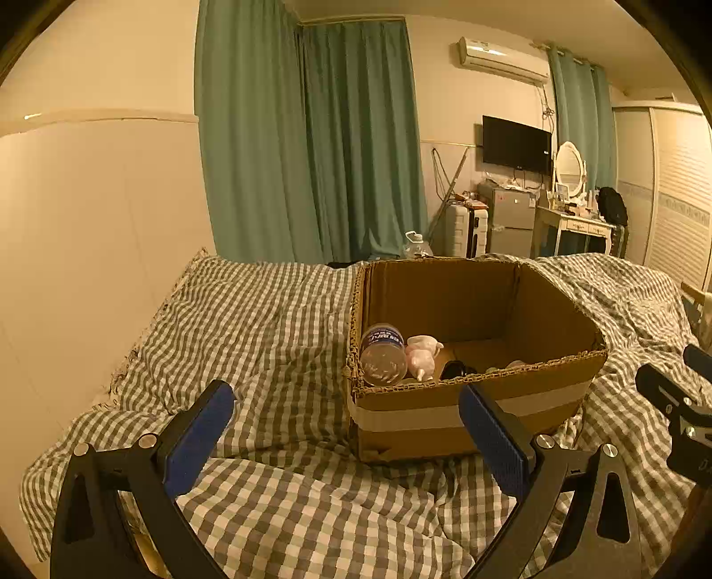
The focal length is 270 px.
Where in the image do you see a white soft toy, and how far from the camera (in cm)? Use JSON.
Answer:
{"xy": [423, 356], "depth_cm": 35.3}

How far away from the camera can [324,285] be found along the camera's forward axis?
61.3 centimetres

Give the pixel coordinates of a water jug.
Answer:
(416,243)

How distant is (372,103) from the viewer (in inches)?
71.84

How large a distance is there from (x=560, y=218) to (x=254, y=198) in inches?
87.19

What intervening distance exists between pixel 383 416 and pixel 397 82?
2519mm

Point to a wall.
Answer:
(89, 245)

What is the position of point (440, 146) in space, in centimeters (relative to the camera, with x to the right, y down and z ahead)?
(80.7, -134.8, 194.4)

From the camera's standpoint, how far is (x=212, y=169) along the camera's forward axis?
87.1 centimetres

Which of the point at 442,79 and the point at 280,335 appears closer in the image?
the point at 280,335

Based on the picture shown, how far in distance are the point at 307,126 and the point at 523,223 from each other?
6.428 ft

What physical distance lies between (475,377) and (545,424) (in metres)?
0.154

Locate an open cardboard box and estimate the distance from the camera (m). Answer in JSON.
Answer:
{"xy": [430, 417], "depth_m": 0.199}

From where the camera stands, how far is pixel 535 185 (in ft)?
6.194

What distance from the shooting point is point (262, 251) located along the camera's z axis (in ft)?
4.414

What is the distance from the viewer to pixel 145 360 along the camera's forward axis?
0.409 m

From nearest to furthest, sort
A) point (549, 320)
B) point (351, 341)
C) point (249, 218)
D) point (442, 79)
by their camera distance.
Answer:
1. point (351, 341)
2. point (549, 320)
3. point (249, 218)
4. point (442, 79)

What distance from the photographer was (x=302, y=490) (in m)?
0.187

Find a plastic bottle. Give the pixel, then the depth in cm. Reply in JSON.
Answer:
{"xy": [383, 354], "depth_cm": 33.2}

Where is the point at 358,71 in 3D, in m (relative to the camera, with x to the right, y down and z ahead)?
(0.107, -2.017, 1.731)

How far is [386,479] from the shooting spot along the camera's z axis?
24.3cm

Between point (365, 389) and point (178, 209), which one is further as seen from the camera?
point (178, 209)
